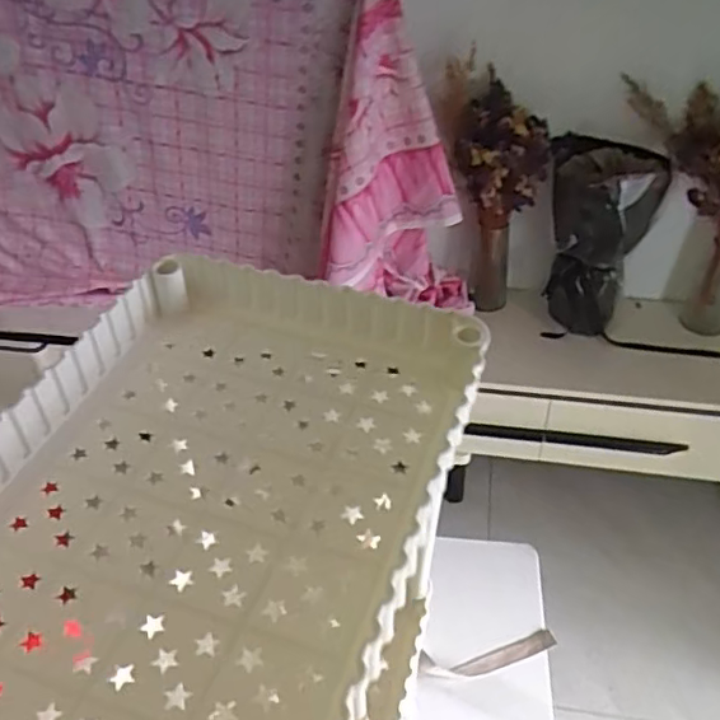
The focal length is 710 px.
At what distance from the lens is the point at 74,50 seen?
54.05 inches

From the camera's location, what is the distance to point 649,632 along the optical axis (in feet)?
4.932

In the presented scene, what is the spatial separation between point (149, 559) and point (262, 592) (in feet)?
0.173

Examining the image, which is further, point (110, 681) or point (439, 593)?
point (439, 593)

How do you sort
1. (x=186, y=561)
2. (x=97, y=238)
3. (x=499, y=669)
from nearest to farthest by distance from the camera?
1. (x=186, y=561)
2. (x=499, y=669)
3. (x=97, y=238)

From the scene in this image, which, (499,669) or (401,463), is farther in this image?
(499,669)

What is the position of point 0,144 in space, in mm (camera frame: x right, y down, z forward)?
(-787, -472, 1556)

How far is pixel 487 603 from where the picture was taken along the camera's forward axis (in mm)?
1065

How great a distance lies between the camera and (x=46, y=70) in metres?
1.422

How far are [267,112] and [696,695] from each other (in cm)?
143.5

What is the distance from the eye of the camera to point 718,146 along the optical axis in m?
1.394

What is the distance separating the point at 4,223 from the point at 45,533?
1.557m

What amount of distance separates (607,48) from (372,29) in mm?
548

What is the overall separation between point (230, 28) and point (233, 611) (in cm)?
127.4

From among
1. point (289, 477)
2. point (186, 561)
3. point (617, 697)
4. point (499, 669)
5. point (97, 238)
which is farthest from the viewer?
point (97, 238)

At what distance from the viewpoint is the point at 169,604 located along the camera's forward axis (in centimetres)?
28.4

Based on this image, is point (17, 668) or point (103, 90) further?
point (103, 90)

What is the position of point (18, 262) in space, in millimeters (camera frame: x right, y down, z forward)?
(-824, -235, 1714)

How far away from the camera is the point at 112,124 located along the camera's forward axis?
1.480 m

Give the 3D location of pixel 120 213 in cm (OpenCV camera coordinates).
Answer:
(-53.3, -32.7, 158.0)

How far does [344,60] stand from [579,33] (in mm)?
509

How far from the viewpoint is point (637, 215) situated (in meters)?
1.428

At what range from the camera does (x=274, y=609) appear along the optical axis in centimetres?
28.2
